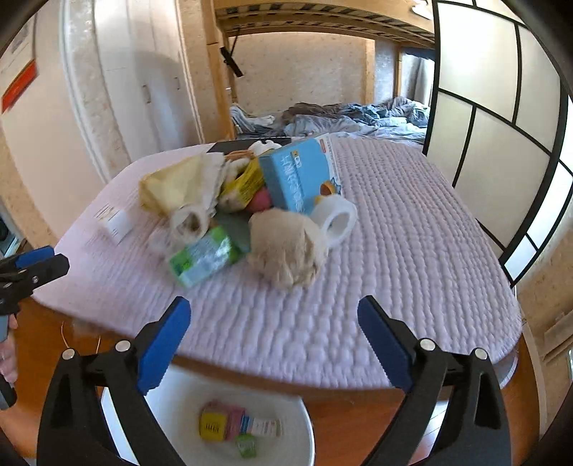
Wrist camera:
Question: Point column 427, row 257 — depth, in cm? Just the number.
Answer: 19.5

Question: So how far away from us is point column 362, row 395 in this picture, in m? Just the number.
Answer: 0.123

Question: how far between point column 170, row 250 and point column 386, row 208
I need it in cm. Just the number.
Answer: 25.6

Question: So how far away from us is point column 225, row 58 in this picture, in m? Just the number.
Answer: 1.551

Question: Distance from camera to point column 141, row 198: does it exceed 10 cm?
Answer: yes

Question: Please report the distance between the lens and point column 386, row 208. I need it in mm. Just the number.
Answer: 254

